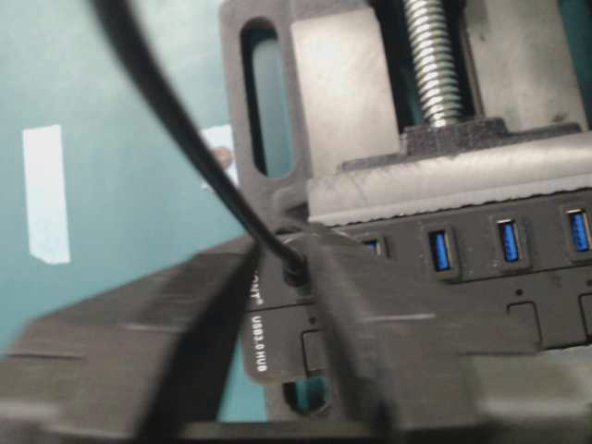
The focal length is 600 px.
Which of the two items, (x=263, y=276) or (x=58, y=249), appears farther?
(x=58, y=249)

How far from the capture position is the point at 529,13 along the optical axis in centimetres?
21.8

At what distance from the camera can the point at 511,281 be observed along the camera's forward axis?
17.8 cm

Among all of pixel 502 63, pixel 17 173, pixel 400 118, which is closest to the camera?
pixel 502 63

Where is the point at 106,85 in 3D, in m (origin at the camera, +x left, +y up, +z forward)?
(0.083, 0.064, 0.268)

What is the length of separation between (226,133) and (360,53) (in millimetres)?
67

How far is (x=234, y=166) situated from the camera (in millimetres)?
253

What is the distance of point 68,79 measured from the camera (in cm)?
27.1

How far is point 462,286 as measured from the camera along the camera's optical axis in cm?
18.0

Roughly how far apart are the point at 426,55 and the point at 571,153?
58 mm

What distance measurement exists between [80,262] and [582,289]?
0.19 metres

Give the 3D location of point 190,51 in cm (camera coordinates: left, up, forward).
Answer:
(4.5, 7.9, 26.5)

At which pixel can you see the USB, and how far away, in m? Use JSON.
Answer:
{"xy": [294, 270], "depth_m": 0.173}

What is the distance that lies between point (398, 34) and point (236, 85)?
70 millimetres

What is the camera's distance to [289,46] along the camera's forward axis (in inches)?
9.68

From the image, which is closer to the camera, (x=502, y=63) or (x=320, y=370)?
(x=320, y=370)

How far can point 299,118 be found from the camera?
240 mm

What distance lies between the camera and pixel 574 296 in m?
0.18

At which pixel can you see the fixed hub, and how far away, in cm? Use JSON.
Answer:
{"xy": [481, 277], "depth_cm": 18.0}
